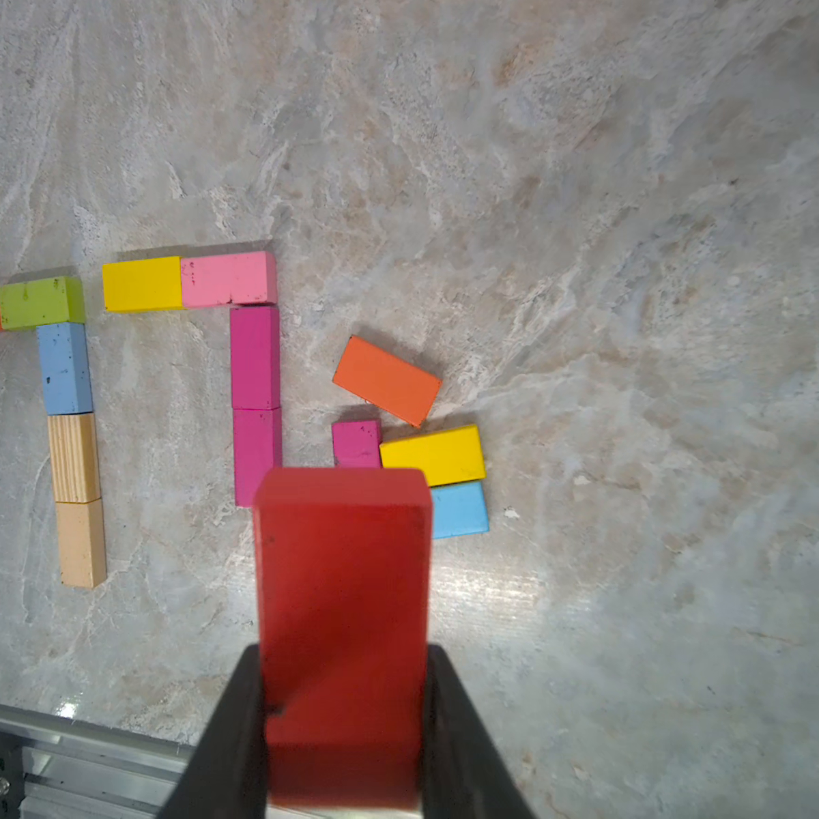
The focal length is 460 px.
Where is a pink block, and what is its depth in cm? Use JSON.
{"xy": [256, 428], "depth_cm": 29.8}
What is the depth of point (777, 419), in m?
0.248
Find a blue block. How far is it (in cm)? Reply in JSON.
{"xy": [64, 362], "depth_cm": 32.9}
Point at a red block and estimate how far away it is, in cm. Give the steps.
Pixel: (342, 524)
Endpoints: (260, 637), (425, 638)
Span in pixels = sqrt((425 - 260)^2 + (638 - 637)^2) = 165 px
Physical span ≈ 2.8 cm
Distance = focal length * physical span / span in pixels = 460 * 2.8 / 165 = 7.8 cm
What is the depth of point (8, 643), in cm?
37.9
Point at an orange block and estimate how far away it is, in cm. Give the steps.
Pixel: (379, 377)
Endpoints: (341, 358), (431, 404)
Span in pixels = sqrt((431 - 341)^2 + (404 - 358)^2) = 101 px
Physical span ≈ 6.0 cm
Distance = focal length * physical span / span in pixels = 460 * 6.0 / 101 = 27.3 cm
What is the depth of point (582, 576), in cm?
27.5
